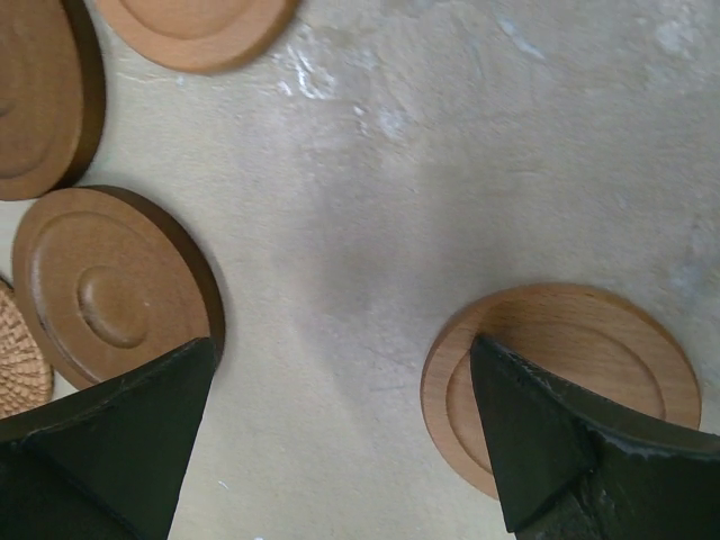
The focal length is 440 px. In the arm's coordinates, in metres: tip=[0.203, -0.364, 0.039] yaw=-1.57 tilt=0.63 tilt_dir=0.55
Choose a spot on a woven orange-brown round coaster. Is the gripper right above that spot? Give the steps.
Woven orange-brown round coaster: at (26, 374)
Spot straight below the gripper: (363, 322)
Gap right in the image: about -0.190 m
Gap up in the image: about -0.054 m
Image right, in the arm's axes = (cos(yaw), sin(yaw)) = (cos(-1.57), sin(-1.57)) = (0.001, -1.000)
Image up, in the arm's axes = (-sin(yaw), cos(yaw)) = (1.000, 0.001)
Move = gap right * image right + gap up * image up = -0.190 * (0.001, -1.000) + (-0.054) * (1.000, 0.001) = (-0.054, 0.190) m
Goal = tip + move = (0.203, -0.364) + (-0.054, 0.190) = (0.149, -0.174) m
Distance to move = sqrt((-0.054)^2 + 0.190^2) = 0.198 m
Lined up (within 0.02 m)? 0.198 >= 0.02, so no
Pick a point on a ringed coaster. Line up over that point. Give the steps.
Ringed coaster: at (581, 332)
Spot straight below the gripper: (363, 322)
Gap right in the image: about 0.075 m
Gap up in the image: about 0.008 m, after correcting for the viewing angle (in raw pixels, the point is below the landing spot)
Image right, in the arm's axes = (cos(yaw), sin(yaw)) = (cos(-1.57), sin(-1.57)) = (0.001, -1.000)
Image up, in the arm's axes = (-sin(yaw), cos(yaw)) = (1.000, 0.001)
Move = gap right * image right + gap up * image up = 0.075 * (0.001, -1.000) + 0.008 * (1.000, 0.001) = (0.008, -0.075) m
Goal = tip + move = (0.203, -0.364) + (0.008, -0.075) = (0.211, -0.439) m
Distance to move = sqrt(0.008^2 + (-0.075)^2) = 0.075 m
Lined up already (within 0.02 m)? 0.075 >= 0.02, so no
